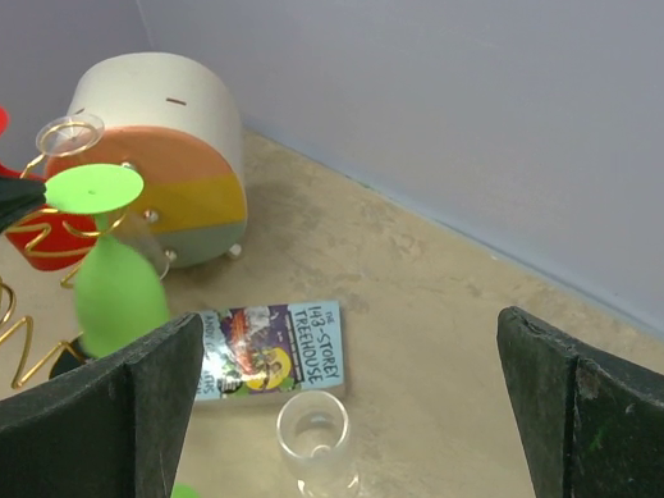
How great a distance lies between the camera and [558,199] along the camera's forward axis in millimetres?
629

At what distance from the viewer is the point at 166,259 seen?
637mm

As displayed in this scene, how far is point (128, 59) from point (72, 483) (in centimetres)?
66.6

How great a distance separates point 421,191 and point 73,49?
64.2 cm

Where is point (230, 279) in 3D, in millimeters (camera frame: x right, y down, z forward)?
(-145, 45, 732)

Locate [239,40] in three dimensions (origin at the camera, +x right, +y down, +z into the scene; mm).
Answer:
(-150, -340, 832)

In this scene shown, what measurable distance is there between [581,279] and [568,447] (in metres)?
0.652

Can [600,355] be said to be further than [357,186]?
No

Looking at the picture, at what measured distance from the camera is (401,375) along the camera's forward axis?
62.0 centimetres

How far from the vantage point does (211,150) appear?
1.934ft

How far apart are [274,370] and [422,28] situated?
451 millimetres

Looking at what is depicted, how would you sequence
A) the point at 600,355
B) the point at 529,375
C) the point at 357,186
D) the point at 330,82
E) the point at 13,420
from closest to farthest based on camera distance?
1. the point at 13,420
2. the point at 600,355
3. the point at 529,375
4. the point at 330,82
5. the point at 357,186

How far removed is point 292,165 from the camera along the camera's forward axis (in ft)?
2.895

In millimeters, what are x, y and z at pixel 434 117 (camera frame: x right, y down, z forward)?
(138, -177, 676)

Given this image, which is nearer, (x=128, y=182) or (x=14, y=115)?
(x=128, y=182)

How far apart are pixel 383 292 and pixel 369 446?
21.3cm

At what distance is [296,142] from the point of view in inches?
35.50

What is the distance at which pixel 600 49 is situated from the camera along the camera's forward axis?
0.489 metres

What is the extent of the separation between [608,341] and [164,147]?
1.951ft

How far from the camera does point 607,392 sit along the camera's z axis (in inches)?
3.32

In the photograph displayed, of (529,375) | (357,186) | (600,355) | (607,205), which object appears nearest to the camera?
(600,355)

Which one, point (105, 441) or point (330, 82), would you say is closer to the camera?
point (105, 441)

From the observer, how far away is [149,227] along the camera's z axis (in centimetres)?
63.6
